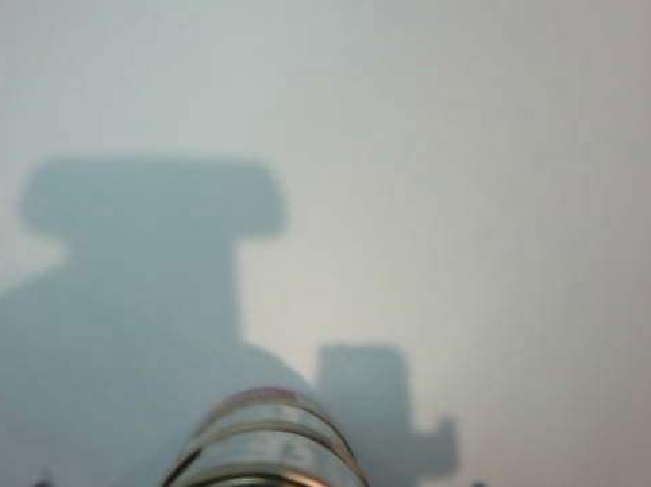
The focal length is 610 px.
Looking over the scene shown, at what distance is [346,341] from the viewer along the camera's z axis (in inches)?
8.40

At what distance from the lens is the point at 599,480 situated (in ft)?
0.717

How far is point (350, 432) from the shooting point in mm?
210

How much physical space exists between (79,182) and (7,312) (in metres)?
0.049

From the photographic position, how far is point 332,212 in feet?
0.712

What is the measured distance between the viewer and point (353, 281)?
216mm

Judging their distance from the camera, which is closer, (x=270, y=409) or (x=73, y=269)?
(x=270, y=409)

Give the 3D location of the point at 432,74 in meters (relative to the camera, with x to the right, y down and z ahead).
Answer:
(0.039, -0.061, 0.226)

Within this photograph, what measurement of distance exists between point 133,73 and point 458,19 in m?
0.119

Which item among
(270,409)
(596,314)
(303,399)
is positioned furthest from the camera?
(596,314)

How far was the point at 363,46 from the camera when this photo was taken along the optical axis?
0.224 m

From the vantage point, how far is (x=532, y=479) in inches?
8.51

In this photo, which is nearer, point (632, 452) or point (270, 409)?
point (270, 409)

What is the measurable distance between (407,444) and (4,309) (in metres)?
0.143

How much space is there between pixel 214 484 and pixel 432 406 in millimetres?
127

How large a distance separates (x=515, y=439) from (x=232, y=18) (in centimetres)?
18.0

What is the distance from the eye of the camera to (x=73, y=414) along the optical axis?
201mm

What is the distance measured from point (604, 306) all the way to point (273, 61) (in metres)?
0.149

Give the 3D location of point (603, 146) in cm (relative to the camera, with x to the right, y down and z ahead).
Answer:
(10.3, -3.6, 23.1)

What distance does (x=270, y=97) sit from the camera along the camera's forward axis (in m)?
0.218

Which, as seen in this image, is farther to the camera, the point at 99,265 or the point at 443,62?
the point at 443,62

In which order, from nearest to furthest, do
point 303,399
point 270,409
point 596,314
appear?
point 270,409
point 303,399
point 596,314

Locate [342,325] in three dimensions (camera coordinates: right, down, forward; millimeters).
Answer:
(6, 29, 214)
